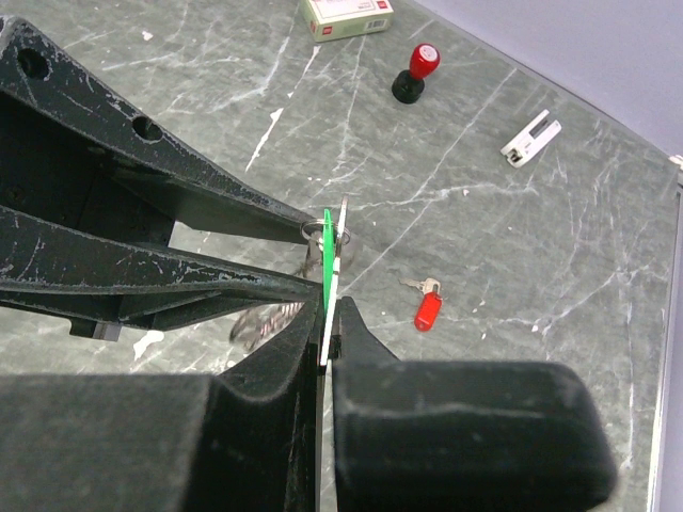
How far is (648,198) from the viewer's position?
646 mm

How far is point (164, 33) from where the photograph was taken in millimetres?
502

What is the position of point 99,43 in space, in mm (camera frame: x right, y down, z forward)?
(-287, -241, 476)

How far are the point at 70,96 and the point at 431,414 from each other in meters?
0.136

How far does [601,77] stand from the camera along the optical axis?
64.3cm

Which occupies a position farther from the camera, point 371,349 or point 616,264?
point 616,264

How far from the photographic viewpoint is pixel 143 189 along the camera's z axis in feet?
0.511

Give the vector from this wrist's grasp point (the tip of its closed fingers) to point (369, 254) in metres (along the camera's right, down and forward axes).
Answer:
(0.027, -0.015, 0.342)

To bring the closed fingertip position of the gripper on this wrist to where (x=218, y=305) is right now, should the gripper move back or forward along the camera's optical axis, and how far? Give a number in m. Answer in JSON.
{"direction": "forward", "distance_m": 0.028}

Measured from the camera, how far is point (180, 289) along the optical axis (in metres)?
0.139

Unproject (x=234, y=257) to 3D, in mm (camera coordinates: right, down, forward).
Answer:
(-123, 5, 448)

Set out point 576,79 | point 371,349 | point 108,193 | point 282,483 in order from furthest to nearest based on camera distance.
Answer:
1. point 576,79
2. point 108,193
3. point 371,349
4. point 282,483

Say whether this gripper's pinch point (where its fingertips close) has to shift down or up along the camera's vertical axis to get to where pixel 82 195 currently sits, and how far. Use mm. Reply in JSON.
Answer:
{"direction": "up", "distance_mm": 37}

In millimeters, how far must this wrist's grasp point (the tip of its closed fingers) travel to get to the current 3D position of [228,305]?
55

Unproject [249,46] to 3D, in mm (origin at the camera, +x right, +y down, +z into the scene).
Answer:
(-127, -262, 529)

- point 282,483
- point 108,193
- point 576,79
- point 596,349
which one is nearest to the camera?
point 282,483

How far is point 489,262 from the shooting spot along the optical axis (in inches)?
20.97

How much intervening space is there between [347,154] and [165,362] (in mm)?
311

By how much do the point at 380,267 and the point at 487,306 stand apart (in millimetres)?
144

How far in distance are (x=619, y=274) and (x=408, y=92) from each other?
39.0 cm

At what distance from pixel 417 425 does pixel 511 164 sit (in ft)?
2.013

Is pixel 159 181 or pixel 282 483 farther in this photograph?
pixel 159 181

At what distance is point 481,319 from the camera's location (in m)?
0.507

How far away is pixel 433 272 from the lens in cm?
50.7

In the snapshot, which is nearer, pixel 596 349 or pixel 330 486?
pixel 330 486

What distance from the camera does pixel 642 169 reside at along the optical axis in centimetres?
66.3

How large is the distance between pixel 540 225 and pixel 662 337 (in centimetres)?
23.1
